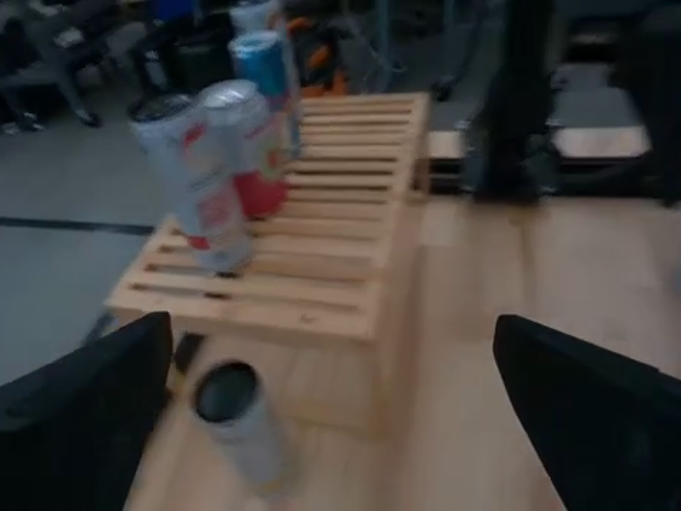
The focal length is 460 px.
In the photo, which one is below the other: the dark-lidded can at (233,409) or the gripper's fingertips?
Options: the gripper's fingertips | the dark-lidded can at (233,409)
the dark-lidded can at (233,409)
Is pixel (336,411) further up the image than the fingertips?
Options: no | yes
no
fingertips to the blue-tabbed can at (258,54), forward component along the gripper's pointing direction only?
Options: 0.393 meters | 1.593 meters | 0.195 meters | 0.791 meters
0.393 meters
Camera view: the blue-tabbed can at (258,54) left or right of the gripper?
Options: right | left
left
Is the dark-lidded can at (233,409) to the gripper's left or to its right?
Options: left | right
left
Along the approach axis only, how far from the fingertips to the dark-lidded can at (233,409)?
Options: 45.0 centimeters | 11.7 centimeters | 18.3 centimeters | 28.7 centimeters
18.3 centimeters
